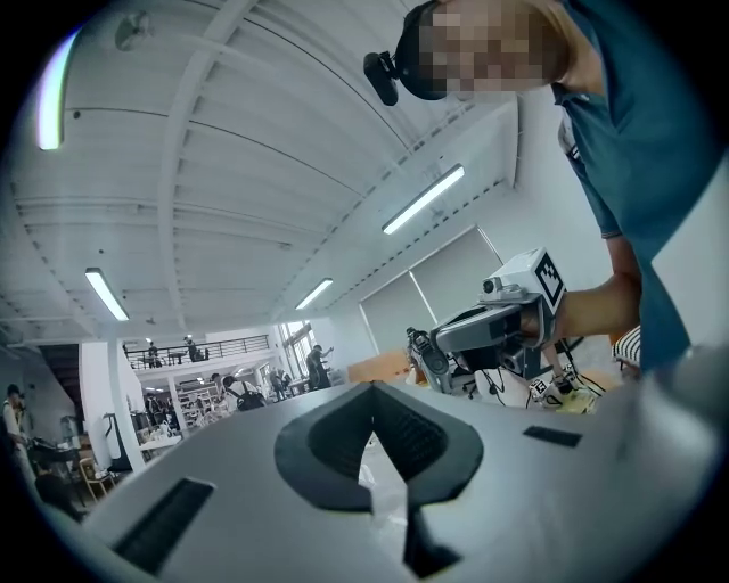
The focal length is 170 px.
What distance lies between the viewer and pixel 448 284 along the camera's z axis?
10.988ft

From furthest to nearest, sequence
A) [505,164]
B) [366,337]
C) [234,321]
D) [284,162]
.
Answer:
1. [366,337]
2. [234,321]
3. [505,164]
4. [284,162]

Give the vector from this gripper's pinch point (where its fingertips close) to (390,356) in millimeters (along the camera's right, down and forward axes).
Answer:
(548, 1439, 3753)

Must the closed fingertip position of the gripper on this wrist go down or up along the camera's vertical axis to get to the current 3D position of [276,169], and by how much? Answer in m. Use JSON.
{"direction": "up", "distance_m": 1.105}

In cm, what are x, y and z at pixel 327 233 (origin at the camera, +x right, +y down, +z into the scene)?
(-53.4, -81.9, 226.7)

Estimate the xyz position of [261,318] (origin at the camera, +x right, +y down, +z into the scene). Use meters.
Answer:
(-2.467, 0.589, 3.666)

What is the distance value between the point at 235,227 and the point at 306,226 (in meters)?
0.817

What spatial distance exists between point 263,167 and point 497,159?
306.7 centimetres

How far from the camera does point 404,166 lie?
5.353 feet

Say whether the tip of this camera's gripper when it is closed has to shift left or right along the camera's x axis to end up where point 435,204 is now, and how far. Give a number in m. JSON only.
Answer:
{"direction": "right", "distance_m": 1.115}

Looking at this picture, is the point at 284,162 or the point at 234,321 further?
the point at 234,321

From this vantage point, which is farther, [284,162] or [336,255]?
[336,255]

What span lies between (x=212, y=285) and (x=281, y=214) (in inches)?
64.25

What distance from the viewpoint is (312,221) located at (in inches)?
75.92

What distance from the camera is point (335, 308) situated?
5.100 meters

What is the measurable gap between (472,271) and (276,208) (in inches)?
133.04

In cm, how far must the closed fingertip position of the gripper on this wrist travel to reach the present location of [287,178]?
176.2

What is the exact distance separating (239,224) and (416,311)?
3.549m

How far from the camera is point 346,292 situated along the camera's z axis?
187.02 inches

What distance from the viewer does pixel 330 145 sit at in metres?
1.168

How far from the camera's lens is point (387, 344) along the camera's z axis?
4.249 meters

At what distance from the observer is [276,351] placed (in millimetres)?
6671

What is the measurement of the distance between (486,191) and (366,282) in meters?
3.350

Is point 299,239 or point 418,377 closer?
point 299,239

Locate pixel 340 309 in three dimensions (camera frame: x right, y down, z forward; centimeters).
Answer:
(-77.3, 46.8, 500.0)

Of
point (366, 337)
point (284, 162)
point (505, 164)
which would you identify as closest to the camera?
point (284, 162)

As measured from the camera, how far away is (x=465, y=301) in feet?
10.417
